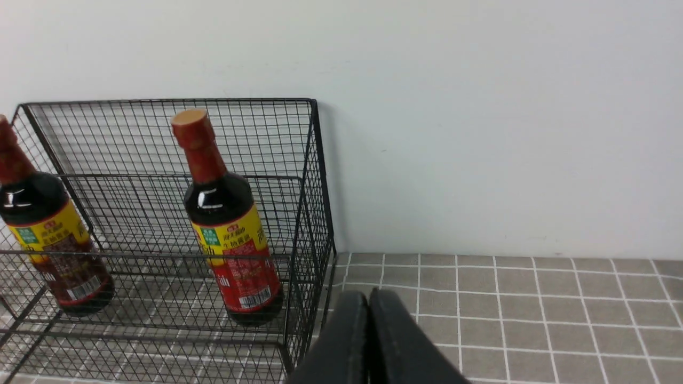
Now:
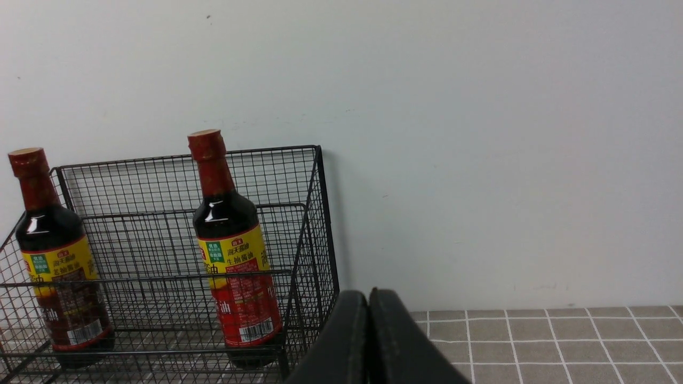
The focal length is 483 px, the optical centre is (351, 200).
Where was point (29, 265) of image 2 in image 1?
[16, 236]
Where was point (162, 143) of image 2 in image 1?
[137, 85]
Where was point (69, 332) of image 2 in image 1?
[68, 290]
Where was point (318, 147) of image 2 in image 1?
[313, 101]
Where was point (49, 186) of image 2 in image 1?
[21, 158]
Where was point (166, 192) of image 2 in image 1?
[149, 137]
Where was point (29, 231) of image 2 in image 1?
[9, 205]
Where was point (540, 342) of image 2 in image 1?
[524, 296]
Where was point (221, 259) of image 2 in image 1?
[217, 243]
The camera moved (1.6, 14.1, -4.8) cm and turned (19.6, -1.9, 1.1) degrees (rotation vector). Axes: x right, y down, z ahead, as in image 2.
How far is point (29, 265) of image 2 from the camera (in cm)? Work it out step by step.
Match in image 1: (16, 236)
Lens distortion: small
Corrected for the turn = (16, 236) rotated by (-19.6, 1.9, -1.1) degrees = (13, 418)
Disparity in y = 418 - 265 = 153 px
Pixels from centre = 418 - 200 = 218 px
Depth = (focal length * move down - pixels from centre * move ahead) / disparity = (483 * 14.1 - 218 * (-4.8)) / 153 = (6810.3 - (-1046.4)) / 153 = 7856.7 / 153 = 51.4 cm
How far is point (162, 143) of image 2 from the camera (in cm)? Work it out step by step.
Match in image 1: (137, 85)
Lens distortion: small
Corrected for the turn = (137, 85) rotated by (-19.6, 1.9, -1.1) degrees = (159, 257)
Disparity in y = 257 - 143 = 114 px
Pixels from centre = 257 - 200 = 57 px
Depth = (focal length * move down - pixels from centre * move ahead) / disparity = (483 * 14.1 - 57 * (-4.8)) / 114 = (6810.3 - (-273.6)) / 114 = 7083.9 / 114 = 62.1 cm
